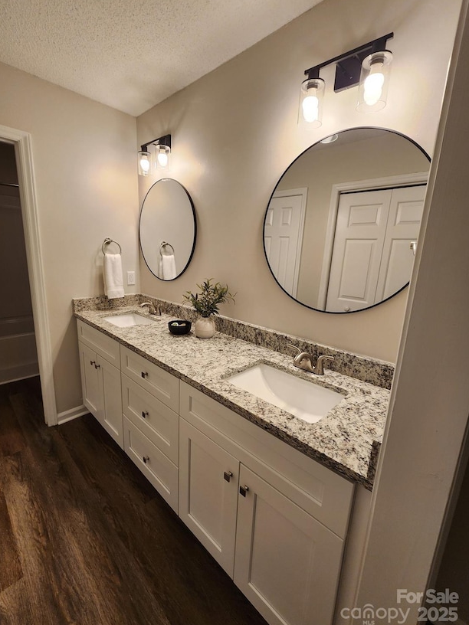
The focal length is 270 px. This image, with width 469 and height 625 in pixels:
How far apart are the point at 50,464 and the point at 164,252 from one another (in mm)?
1619

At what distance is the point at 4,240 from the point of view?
108 inches

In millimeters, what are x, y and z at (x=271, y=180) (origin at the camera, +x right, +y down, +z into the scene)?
(190, -683, 1398)

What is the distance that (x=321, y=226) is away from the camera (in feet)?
4.06

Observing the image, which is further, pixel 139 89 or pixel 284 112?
pixel 139 89

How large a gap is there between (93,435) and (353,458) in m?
1.98

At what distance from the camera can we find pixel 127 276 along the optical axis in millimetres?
2356

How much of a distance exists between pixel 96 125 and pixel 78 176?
1.35 ft

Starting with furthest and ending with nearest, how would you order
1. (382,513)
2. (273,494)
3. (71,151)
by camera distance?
(71,151)
(273,494)
(382,513)

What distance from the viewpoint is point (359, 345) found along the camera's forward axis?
120cm

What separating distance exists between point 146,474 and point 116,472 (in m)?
0.30

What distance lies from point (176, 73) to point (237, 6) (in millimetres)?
591

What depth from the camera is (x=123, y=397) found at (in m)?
1.67

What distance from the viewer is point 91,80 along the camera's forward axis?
1.70 metres

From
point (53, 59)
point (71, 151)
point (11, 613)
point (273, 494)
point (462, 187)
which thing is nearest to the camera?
point (462, 187)

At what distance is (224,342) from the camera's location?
1.58 m

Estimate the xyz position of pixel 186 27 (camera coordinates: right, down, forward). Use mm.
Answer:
(-232, -1371, 1284)

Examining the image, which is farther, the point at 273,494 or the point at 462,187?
the point at 273,494

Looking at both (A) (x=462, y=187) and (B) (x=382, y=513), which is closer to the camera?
(A) (x=462, y=187)

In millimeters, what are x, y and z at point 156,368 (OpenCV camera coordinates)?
(-379, 271, 1324)

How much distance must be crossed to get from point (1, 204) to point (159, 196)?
6.09ft

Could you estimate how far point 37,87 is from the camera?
1.71 metres

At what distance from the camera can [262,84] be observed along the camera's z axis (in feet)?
4.50
